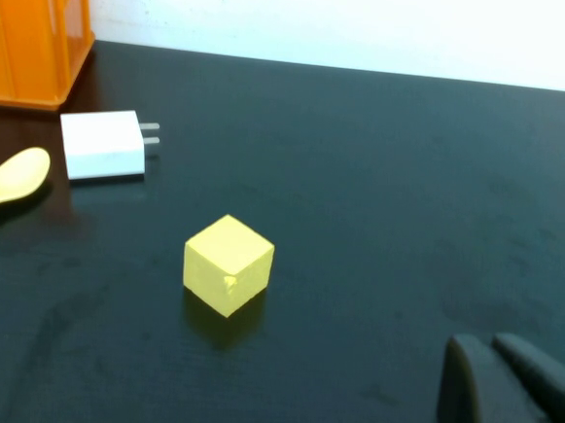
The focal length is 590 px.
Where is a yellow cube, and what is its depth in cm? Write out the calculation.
Position in the image: (227, 264)
Edges: (200, 299), (252, 229)
Size in pixels = √((252 - 200)² + (299 - 229)²) = 87 px
True size ≈ 5.2 cm
Distance from the camera = focal length · true size / size in pixels = 590 · 5.2 / 87 = 35.3 cm
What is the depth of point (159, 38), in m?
0.59
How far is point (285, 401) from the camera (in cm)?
31.1
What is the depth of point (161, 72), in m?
0.56
